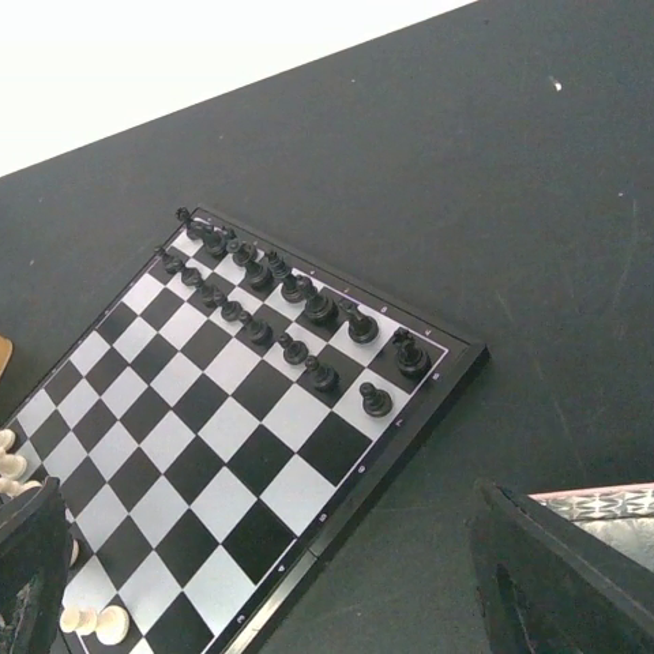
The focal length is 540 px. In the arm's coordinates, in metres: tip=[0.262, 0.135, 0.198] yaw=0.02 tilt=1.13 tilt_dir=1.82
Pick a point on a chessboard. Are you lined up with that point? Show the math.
Chessboard: pixel (217, 453)
Spot straight below the gripper: (453, 630)
Error right in the image ≈ -0.115 m
Error up in the image ≈ 0.098 m
Image right, in the arm's axes = (cos(yaw), sin(yaw)) = (cos(0.02), sin(0.02)) = (1.000, 0.020)
Image up, in the arm's axes = (-sin(yaw), cos(yaw)) = (-0.020, 1.000)
Move = error right × image right + error up × image up = -0.115 × (1.000, 0.020) + 0.098 × (-0.020, 1.000) = (-0.117, 0.096) m
Target = tip + move = (0.262, 0.135) + (-0.117, 0.096) = (0.145, 0.231) m
Distance to move = √((-0.117)² + 0.096²) = 0.151 m
Lined up (within 0.02 m)? 0.151 ≥ 0.02, so no
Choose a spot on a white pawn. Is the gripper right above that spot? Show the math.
White pawn: pixel (10, 466)
Spot straight below the gripper: (453, 630)
Error right in the image ≈ -0.283 m
Error up in the image ≈ 0.114 m
Image right, in the arm's axes = (cos(yaw), sin(yaw)) = (cos(0.02), sin(0.02)) = (1.000, 0.020)
Image up, in the arm's axes = (-sin(yaw), cos(yaw)) = (-0.020, 1.000)
Move = error right × image right + error up × image up = -0.283 × (1.000, 0.020) + 0.114 × (-0.020, 1.000) = (-0.285, 0.108) m
Target = tip + move = (0.262, 0.135) + (-0.285, 0.108) = (-0.023, 0.243) m
Distance to move = √((-0.285)² + 0.108²) = 0.305 m
Lined up (within 0.02 m)? 0.305 ≥ 0.02, so no
